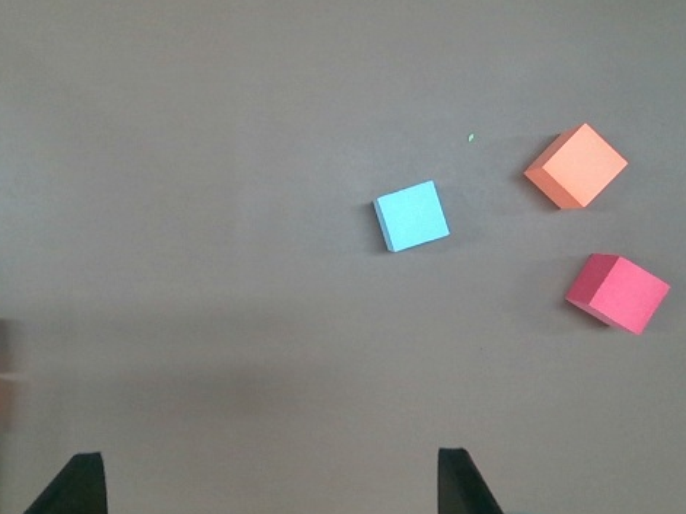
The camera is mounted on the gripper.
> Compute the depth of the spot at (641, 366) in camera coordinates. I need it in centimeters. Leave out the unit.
65.1
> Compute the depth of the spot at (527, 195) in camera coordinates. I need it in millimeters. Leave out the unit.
639
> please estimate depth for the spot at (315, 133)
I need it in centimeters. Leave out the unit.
63.0
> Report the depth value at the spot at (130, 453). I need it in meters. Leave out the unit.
0.641
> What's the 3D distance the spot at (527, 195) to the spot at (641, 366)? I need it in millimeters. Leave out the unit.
231
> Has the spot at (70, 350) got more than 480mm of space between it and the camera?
Yes
